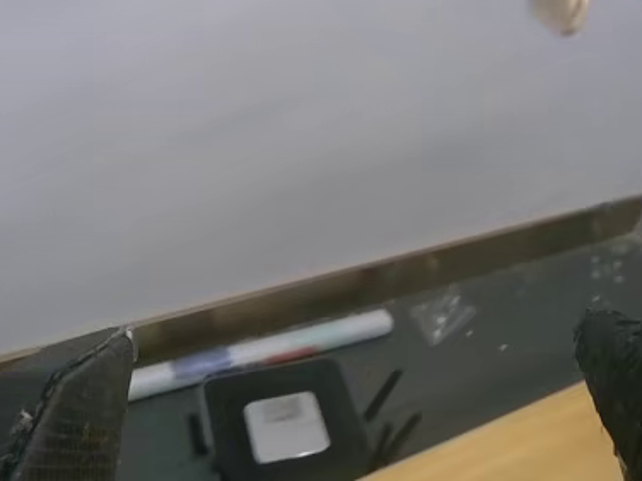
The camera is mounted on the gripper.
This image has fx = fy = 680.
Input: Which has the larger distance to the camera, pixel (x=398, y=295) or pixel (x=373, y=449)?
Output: Pixel (x=398, y=295).
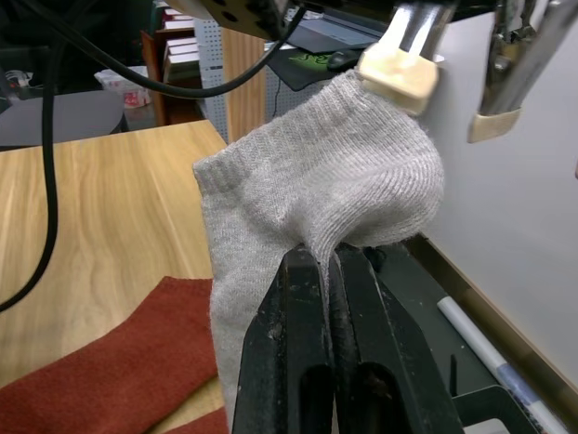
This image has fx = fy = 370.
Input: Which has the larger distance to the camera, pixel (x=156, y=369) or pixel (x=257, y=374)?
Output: Pixel (x=156, y=369).
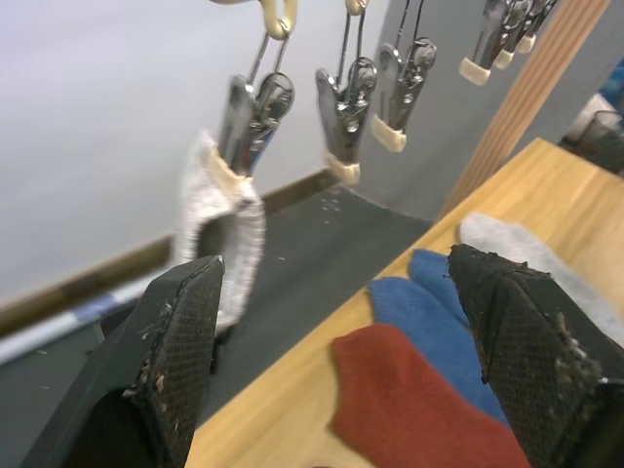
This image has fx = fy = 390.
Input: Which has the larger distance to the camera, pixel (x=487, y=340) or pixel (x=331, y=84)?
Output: Pixel (x=331, y=84).
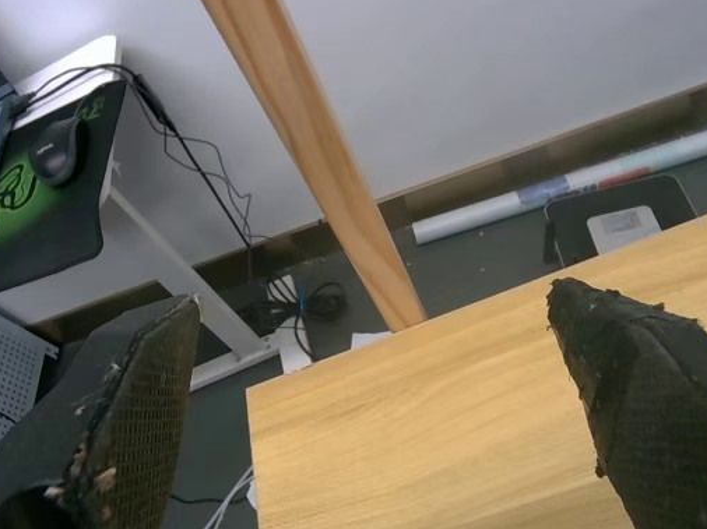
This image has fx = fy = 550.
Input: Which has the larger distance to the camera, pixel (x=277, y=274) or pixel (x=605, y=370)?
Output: Pixel (x=277, y=274).
